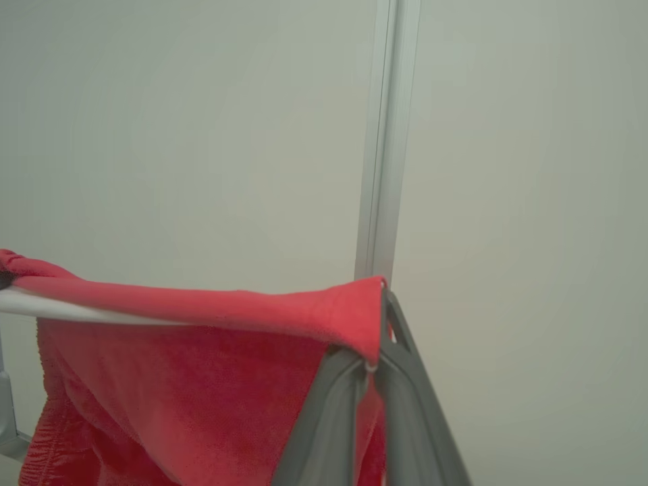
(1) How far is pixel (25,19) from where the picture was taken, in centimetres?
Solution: 86.5 cm
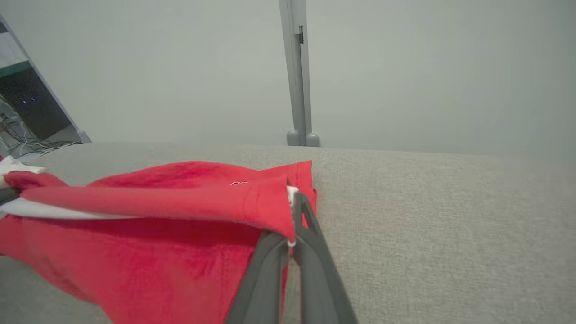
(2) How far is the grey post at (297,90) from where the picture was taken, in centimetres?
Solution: 60.7 cm
